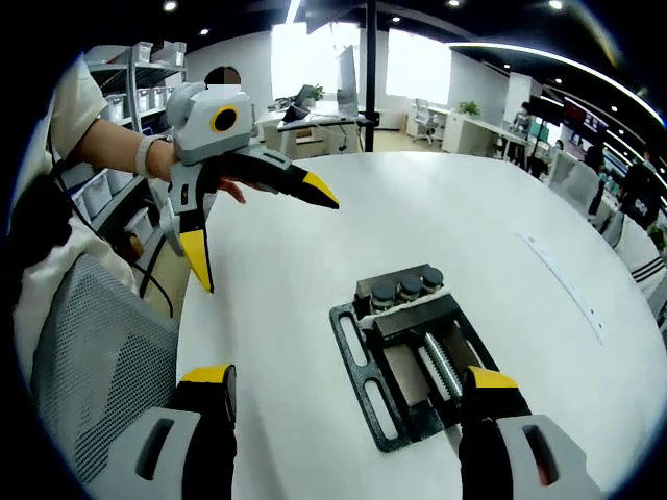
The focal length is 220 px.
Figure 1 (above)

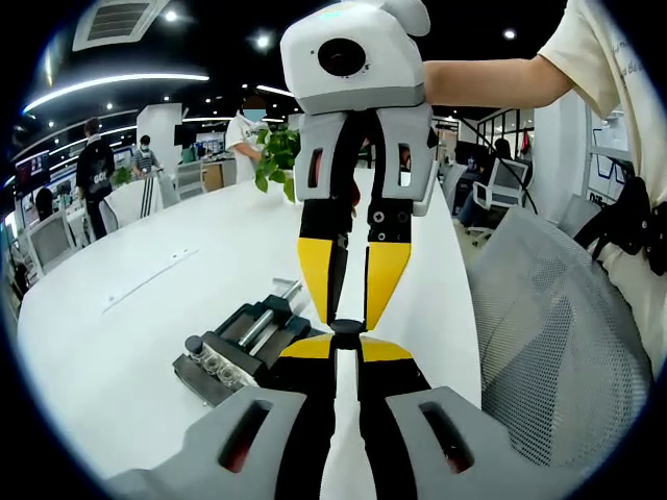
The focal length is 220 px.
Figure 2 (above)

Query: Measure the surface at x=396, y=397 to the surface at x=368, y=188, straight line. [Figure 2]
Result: Somewhere around 40.6 inches.
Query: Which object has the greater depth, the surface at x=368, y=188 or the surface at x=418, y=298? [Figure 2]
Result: The surface at x=368, y=188, it's more distant.
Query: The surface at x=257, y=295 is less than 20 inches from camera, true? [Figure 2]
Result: yes
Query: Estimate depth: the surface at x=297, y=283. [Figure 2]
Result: It's about 11.3 inches away.
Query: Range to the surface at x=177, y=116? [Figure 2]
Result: Estimated at 137.6 inches.
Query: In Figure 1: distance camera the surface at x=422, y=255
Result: That's 11.4 inches.
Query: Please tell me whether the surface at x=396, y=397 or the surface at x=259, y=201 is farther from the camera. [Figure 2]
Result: That's the surface at x=259, y=201.
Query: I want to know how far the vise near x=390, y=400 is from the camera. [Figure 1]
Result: 6.1 inches or so.
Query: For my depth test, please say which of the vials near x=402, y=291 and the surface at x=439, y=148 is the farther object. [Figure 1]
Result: The surface at x=439, y=148, by depth.
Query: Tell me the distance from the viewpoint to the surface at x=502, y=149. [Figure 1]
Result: Maybe 105.1 inches.
